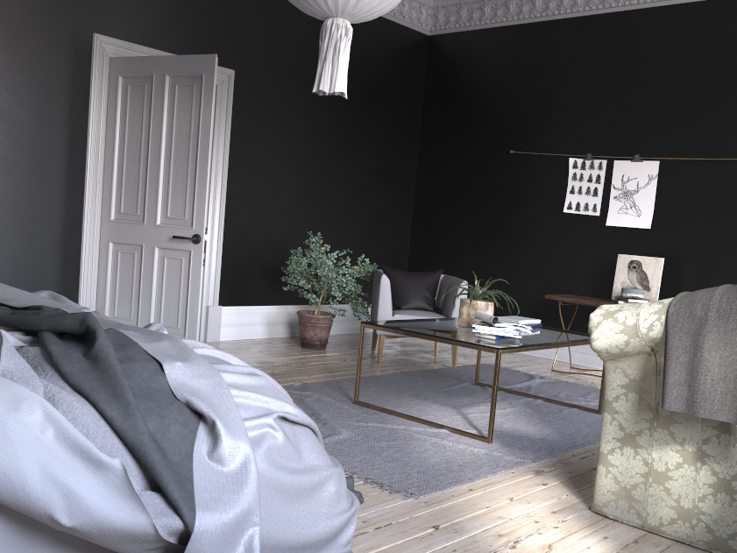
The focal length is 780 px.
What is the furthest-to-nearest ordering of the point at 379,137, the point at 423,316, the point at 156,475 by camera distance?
the point at 379,137 > the point at 423,316 > the point at 156,475

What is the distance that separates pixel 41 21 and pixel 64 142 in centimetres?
90

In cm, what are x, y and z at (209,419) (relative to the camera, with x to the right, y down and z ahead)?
(-50, 45, 244)

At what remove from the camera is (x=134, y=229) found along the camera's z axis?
6.26m

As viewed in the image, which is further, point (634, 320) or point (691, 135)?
point (691, 135)

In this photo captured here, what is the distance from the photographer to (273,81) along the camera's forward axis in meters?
7.63

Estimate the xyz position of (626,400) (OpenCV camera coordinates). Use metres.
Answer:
(1.11, 0.54, 3.32)

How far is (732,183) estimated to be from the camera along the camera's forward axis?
695 centimetres

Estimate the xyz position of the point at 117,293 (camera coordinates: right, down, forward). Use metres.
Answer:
(-2.05, 0.14, 6.39)

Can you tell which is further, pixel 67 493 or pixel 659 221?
pixel 659 221

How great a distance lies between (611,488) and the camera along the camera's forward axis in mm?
3366

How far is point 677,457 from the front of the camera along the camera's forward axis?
317 centimetres

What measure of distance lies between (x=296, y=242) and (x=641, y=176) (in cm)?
347

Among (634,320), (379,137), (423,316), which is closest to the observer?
(634,320)

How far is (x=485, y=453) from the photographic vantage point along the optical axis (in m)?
4.24

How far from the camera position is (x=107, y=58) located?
6335mm

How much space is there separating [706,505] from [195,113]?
4.50 meters

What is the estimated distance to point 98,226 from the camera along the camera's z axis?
642 centimetres

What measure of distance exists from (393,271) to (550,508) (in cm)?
404

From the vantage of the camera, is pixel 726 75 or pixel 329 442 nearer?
pixel 329 442

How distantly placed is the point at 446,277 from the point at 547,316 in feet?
4.50

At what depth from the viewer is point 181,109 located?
605cm

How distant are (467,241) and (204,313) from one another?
318 cm
